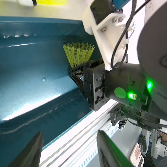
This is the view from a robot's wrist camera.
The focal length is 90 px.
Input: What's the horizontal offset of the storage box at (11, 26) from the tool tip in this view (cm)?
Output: left 6.7
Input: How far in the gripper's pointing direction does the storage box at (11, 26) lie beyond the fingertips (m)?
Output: 0.058
